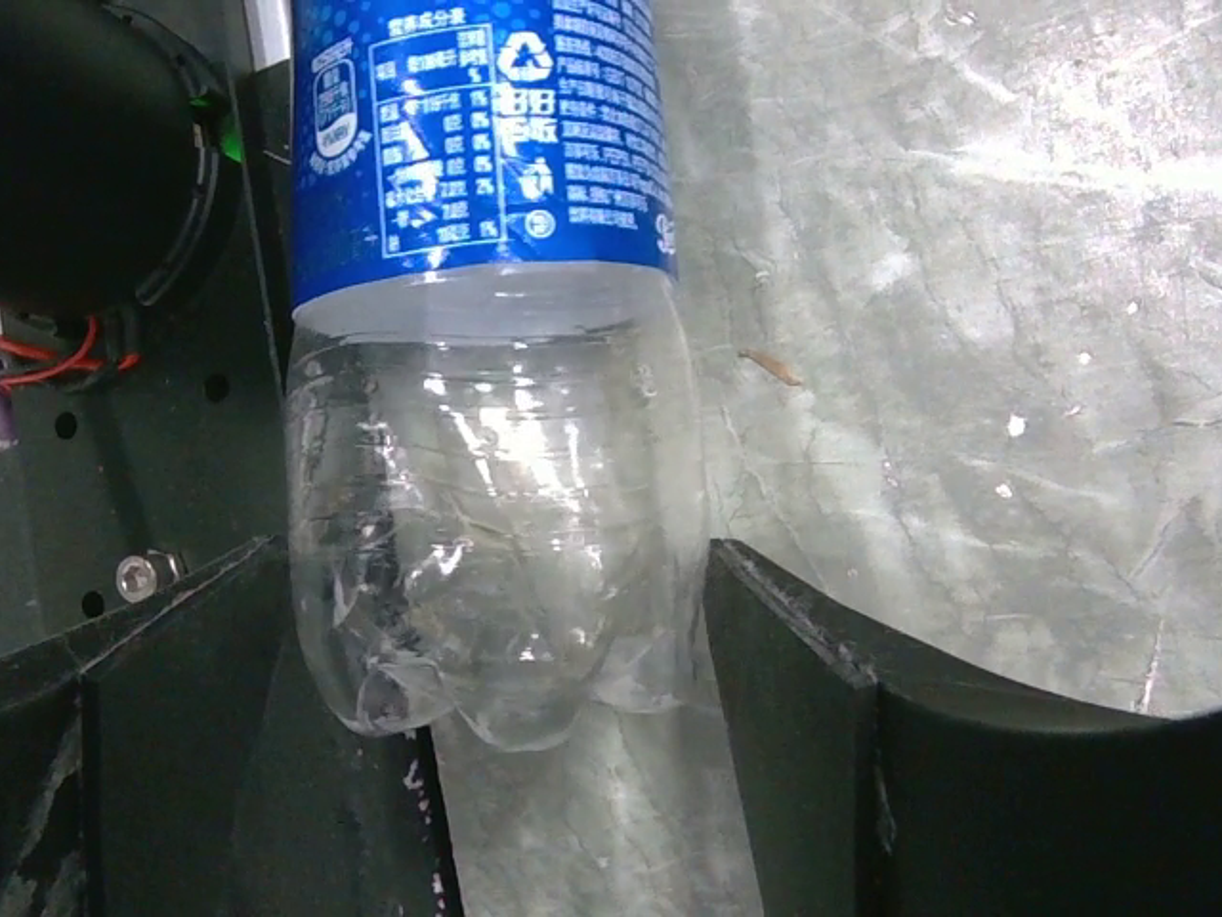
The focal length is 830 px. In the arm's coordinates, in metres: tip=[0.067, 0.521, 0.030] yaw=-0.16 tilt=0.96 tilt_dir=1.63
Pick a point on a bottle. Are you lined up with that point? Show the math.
Bottle: at (495, 419)
Spot straight below the gripper: (498, 558)
Gap right in the picture ≈ 0.010 m
Gap up in the picture ≈ 0.022 m
Picture right, in the arm's axes = (cos(yaw), sin(yaw)) = (cos(-0.16), sin(-0.16)) = (0.987, -0.159)
Picture up, in the arm's axes = (-sin(yaw), cos(yaw)) = (0.159, 0.987)
Move = gap right × picture right + gap up × picture up = 0.010 × (0.987, -0.159) + 0.022 × (0.159, 0.987) = (0.013, 0.020) m
Goal = tip + move = (0.067, 0.521) + (0.013, 0.020) = (0.080, 0.541) m
Distance to move = √(0.013² + 0.020²) = 0.024 m
Lined up (within 0.02 m)? 0.024 ≥ 0.02, so no
